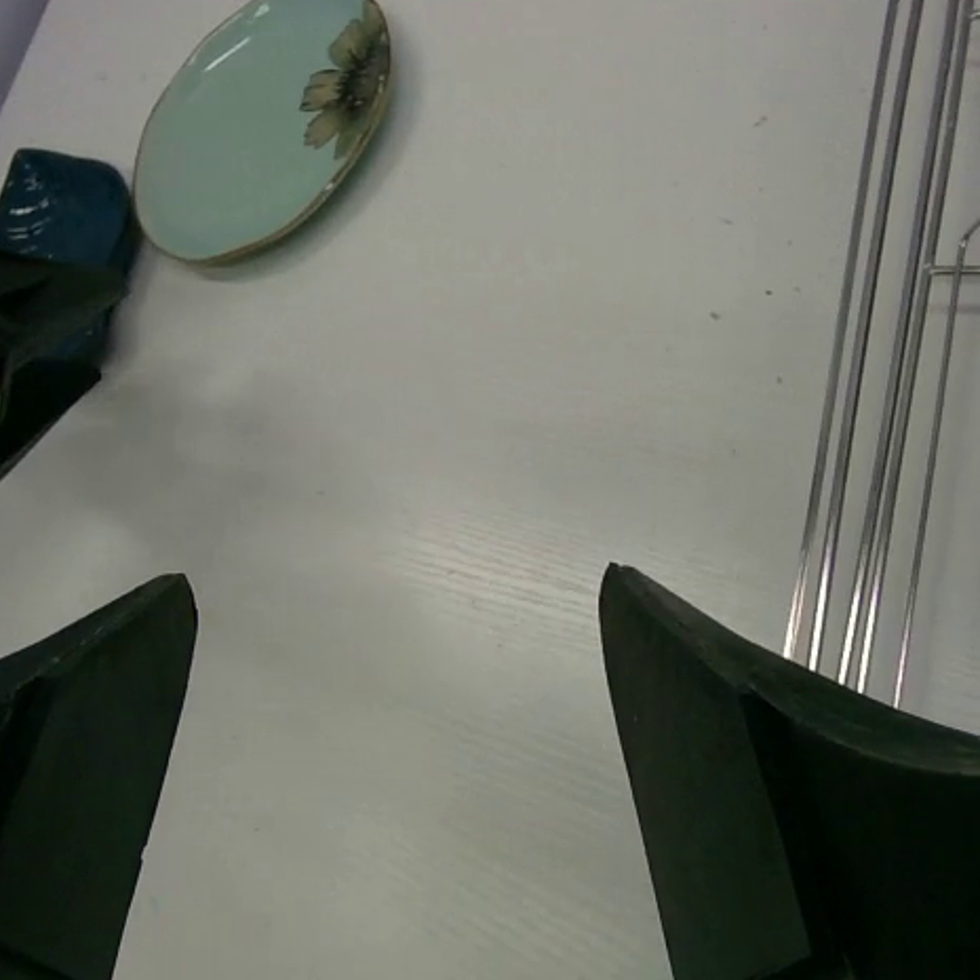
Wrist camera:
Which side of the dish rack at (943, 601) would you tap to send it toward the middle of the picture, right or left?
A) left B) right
B
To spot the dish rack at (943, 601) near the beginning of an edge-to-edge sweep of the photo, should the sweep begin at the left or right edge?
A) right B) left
A
